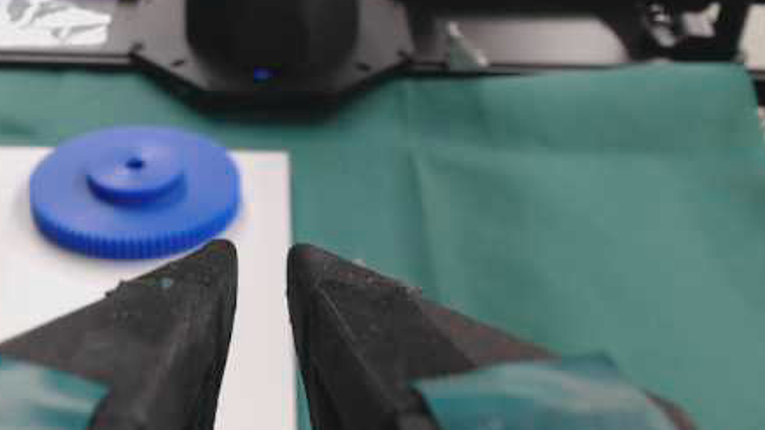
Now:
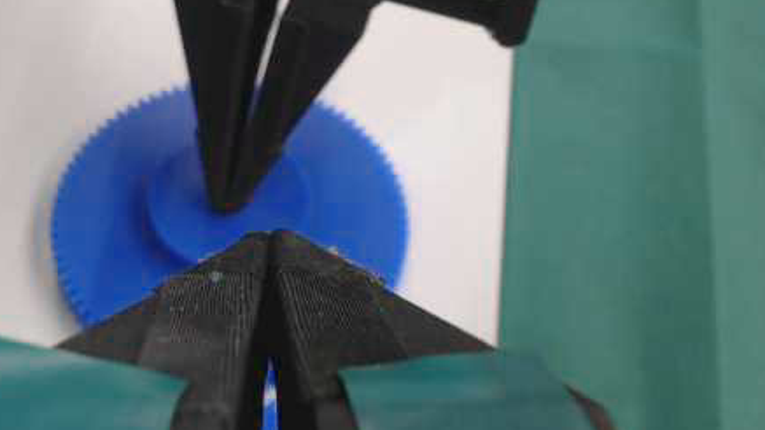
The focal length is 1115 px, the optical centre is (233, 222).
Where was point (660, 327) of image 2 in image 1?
out of view
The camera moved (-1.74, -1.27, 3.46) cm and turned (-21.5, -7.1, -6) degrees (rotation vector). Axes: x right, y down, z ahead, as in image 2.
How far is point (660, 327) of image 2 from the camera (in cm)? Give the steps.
Same point in image 1: out of view, so can't triangulate
Estimated depth: about 34.7 cm
